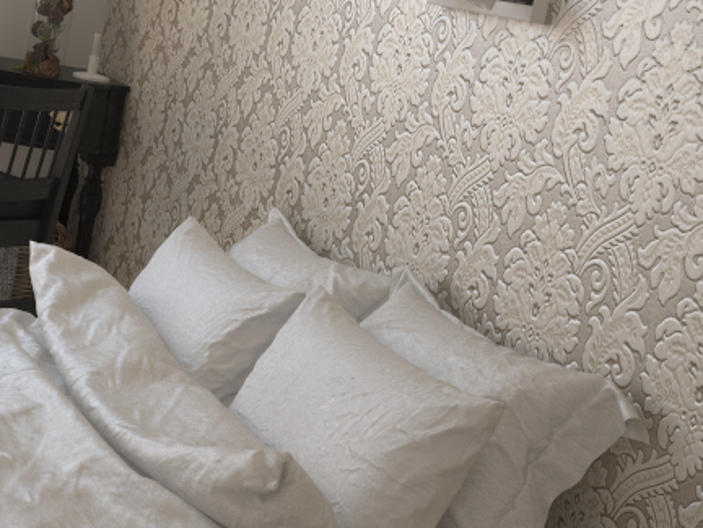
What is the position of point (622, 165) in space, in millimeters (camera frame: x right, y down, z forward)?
(372, -138, 2028)

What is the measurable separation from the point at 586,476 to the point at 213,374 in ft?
2.14

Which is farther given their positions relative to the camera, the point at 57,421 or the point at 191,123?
the point at 191,123

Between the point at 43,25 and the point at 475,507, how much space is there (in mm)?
2396

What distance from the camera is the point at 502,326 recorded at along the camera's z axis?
88.8 inches

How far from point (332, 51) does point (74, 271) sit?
0.69m

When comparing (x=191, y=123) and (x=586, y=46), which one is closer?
(x=586, y=46)

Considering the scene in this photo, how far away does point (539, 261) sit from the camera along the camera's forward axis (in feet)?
7.16

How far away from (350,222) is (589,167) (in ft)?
2.37

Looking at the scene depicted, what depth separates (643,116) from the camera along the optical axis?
2.00 metres

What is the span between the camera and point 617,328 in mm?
2009

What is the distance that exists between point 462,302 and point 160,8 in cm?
176

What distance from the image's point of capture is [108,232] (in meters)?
4.01

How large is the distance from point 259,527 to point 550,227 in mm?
684

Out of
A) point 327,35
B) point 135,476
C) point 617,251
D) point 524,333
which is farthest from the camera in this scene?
point 327,35

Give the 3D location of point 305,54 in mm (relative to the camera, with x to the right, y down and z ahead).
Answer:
(-96, -434, 2965)

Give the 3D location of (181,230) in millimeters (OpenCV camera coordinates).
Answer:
(-331, -65, 2781)

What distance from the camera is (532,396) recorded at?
197 centimetres

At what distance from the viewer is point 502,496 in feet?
6.41

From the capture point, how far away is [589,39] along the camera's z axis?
2.12 metres

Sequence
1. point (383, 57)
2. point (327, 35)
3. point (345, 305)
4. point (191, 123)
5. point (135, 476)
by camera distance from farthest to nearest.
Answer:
point (191, 123) → point (327, 35) → point (383, 57) → point (345, 305) → point (135, 476)

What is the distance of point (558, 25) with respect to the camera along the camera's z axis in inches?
86.0

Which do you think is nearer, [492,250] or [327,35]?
[492,250]
